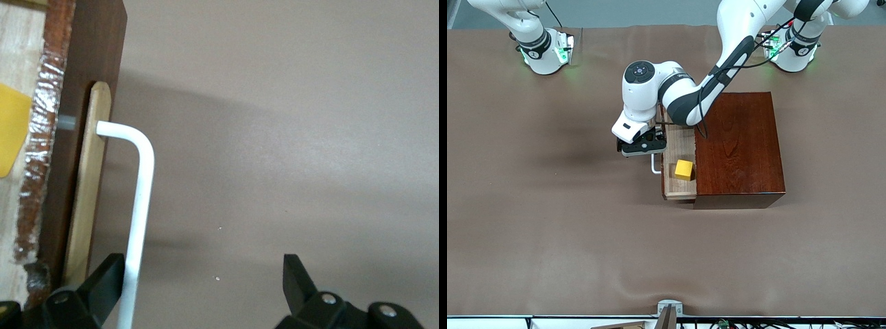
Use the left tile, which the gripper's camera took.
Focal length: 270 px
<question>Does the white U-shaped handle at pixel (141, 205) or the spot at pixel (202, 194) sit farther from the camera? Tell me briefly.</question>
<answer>The spot at pixel (202, 194) lies farther out.</answer>
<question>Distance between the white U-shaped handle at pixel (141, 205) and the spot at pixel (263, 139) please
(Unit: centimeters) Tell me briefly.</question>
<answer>My estimate is 19.4 cm.</answer>
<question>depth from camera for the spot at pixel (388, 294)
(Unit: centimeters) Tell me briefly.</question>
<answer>Its depth is about 30.8 cm.</answer>
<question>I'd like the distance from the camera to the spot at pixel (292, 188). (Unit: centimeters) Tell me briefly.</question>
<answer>30.0 cm or so.</answer>
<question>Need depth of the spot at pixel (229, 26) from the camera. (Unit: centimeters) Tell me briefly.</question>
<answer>It's about 29.6 cm away.</answer>
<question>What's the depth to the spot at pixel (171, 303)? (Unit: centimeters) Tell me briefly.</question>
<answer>28.3 cm or so.</answer>
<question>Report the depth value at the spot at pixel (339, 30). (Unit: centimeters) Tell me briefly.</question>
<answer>Somewhere near 31.0 cm.</answer>
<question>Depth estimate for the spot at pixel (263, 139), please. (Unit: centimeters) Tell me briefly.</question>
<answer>About 29.8 cm.</answer>
